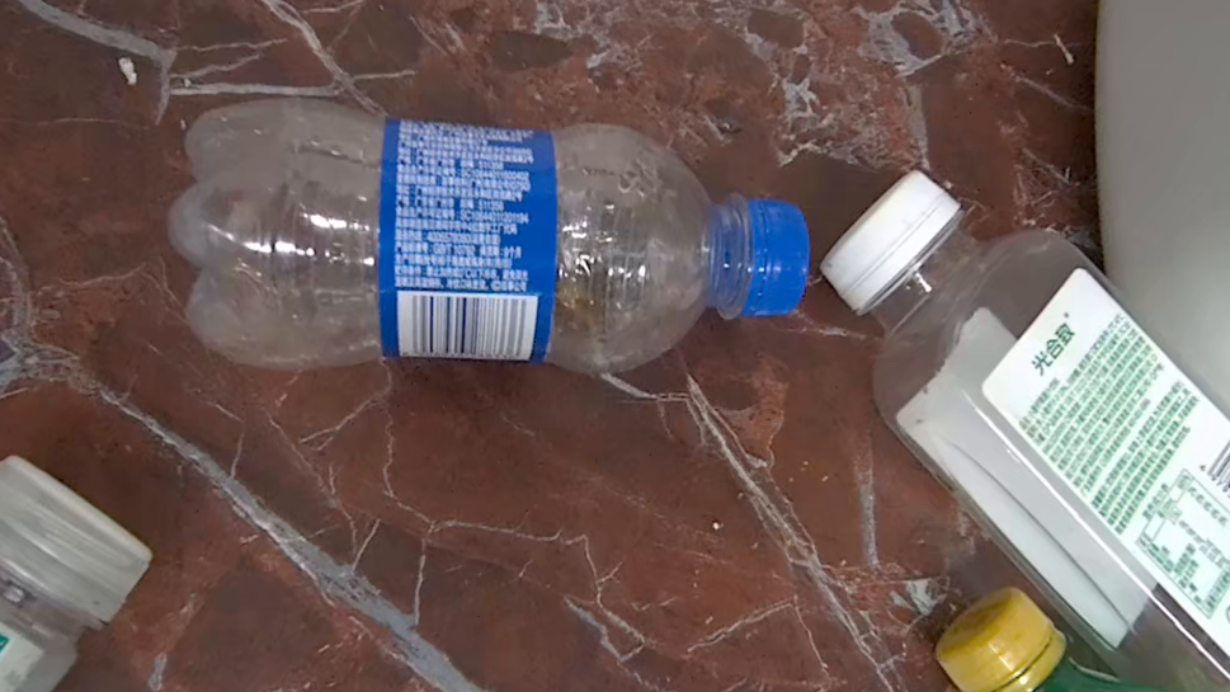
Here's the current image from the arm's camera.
1. How far does the camera sit from the blue-labelled bottle seen at (371, 236) in centimetres? Roughly is fine. Answer in a sentence.
In camera coordinates, the blue-labelled bottle seen at (371, 236) has a depth of 19 centimetres.
2. Next: overall length of the blue-labelled bottle seen at (371, 236). Use centimetres. Roughly is fine. Answer in a sentence.
The longest measurement of the blue-labelled bottle seen at (371, 236) is around 16 centimetres.
